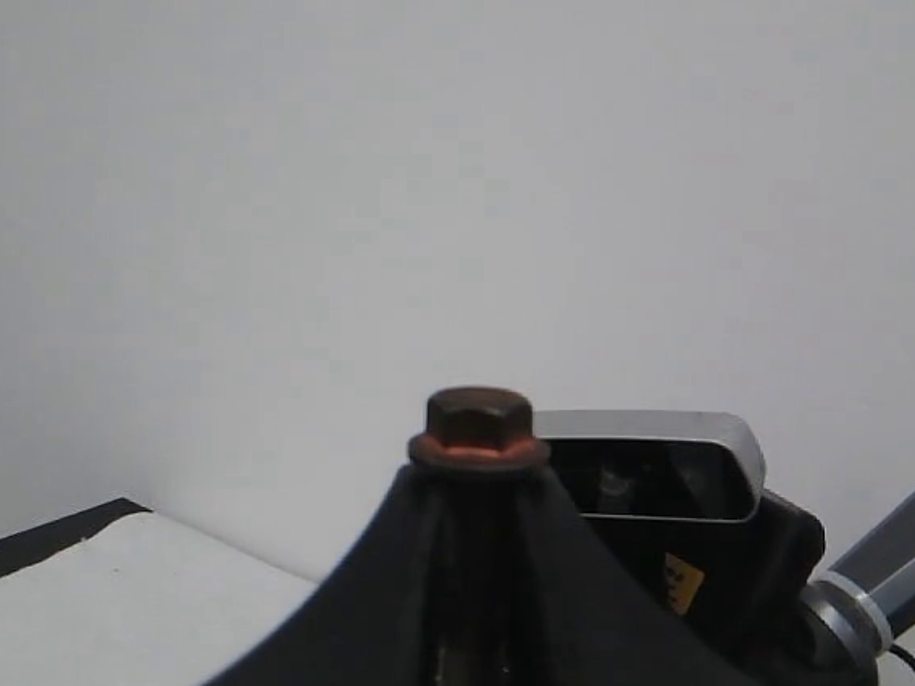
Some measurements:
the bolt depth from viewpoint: 106 mm
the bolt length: 15 mm
